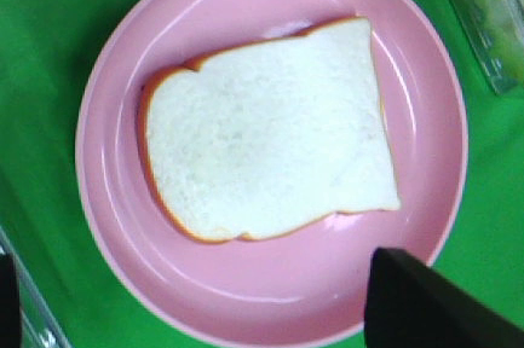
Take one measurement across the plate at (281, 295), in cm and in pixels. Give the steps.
Real size: about 20.6 cm
Endpoints: (124, 282), (418, 8)
Apparent size = sqrt((418 - 124)^2 + (282 - 8)^2) = 402 px
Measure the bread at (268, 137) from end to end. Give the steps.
Real size: about 12.9 cm
Endpoints: (144, 165), (380, 112)
Apparent size = sqrt((380 - 144)^2 + (165 - 112)^2) = 242 px
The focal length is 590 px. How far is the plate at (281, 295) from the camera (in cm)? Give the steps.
Distance from the camera = focal length * real size / apparent size = 590 * 20.6 / 402 = 30.2 cm
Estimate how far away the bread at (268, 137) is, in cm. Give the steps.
Distance from the camera = focal length * real size / apparent size = 590 * 12.9 / 242 = 31.5 cm
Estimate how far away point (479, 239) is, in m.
0.367
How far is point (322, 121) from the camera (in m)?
0.308
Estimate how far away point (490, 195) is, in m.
0.368
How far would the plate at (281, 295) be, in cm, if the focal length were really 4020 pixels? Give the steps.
Distance from the camera = focal length * real size / apparent size = 4020 * 20.6 / 402 = 206.0 cm
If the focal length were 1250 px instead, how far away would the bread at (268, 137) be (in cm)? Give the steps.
Distance from the camera = focal length * real size / apparent size = 1250 * 12.9 / 242 = 66.6 cm
